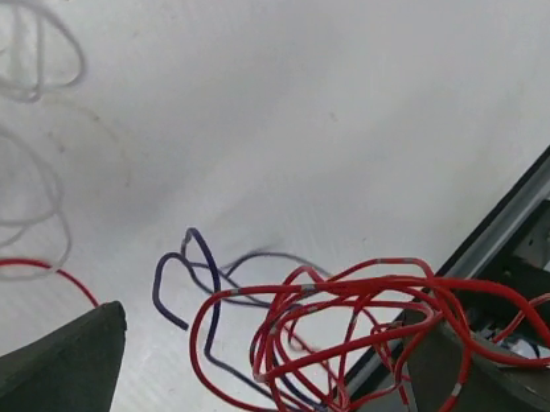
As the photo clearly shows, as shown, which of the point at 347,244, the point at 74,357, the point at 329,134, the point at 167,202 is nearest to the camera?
the point at 74,357

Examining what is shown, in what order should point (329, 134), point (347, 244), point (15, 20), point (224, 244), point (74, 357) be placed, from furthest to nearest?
point (347, 244)
point (329, 134)
point (224, 244)
point (15, 20)
point (74, 357)

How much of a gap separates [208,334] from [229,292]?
0.078 ft

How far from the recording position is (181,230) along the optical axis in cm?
23.0

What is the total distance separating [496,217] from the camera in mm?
439

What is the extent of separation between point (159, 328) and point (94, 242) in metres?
0.055

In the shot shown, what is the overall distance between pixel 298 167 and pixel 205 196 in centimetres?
5.7

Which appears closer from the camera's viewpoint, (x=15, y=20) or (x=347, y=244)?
(x=15, y=20)

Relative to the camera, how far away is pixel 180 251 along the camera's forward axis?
9.12 inches

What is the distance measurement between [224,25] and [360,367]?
25.5cm

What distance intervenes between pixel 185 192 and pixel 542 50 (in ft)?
1.082

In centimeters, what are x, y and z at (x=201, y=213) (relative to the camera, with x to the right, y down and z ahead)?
(-3.3, 0.4, 23.5)

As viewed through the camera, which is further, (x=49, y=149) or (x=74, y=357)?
(x=49, y=149)

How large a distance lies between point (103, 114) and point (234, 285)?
0.107 m

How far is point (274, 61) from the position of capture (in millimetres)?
242

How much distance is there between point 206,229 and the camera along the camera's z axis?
23.8 centimetres

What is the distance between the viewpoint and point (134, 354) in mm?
228

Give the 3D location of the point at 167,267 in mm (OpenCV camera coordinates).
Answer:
(-48, 27, 229)

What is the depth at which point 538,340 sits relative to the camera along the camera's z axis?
1.371 ft

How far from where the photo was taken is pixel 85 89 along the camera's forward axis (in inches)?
7.40

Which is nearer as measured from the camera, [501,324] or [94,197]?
[94,197]

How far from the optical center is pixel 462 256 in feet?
1.361

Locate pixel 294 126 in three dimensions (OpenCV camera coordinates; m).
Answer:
(0.009, -0.039, 0.260)
